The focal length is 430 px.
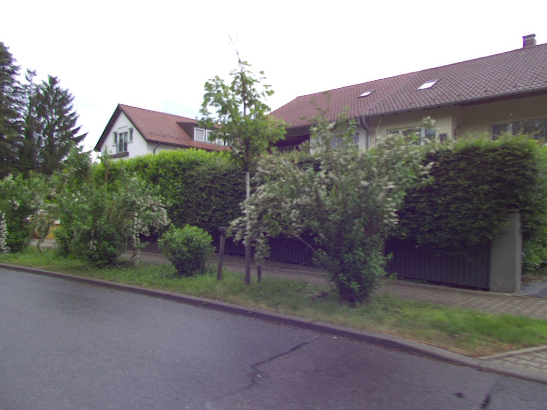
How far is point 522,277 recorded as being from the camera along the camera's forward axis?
6764 millimetres

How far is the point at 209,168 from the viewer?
1219cm

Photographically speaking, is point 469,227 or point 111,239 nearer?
point 469,227

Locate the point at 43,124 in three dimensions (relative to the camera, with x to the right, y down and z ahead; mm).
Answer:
(-23653, -8073, 44280)

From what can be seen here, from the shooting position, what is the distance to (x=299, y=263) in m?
10.3

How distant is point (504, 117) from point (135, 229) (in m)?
15.0

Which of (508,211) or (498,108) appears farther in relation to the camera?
(498,108)

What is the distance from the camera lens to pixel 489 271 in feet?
23.6

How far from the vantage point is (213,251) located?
931 centimetres

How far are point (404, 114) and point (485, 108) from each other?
3290 mm

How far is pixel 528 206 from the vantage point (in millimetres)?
6916

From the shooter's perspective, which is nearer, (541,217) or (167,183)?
(541,217)

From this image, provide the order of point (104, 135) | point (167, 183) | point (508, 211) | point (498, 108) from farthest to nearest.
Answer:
point (104, 135) → point (498, 108) → point (167, 183) → point (508, 211)

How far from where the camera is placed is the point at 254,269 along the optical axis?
1038 cm

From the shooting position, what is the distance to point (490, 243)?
284 inches

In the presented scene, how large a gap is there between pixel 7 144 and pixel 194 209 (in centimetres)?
3468

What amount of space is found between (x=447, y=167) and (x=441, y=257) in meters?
1.60

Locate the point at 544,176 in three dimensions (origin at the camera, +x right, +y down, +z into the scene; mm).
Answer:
(4302, -436, 6661)

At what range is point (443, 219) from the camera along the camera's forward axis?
24.9ft

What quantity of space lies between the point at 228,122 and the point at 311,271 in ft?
13.0

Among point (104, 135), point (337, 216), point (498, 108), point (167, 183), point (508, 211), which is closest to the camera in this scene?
point (337, 216)

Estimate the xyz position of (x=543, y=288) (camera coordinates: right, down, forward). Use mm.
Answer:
(4629, 1396, 7200)

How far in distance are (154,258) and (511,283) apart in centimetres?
996
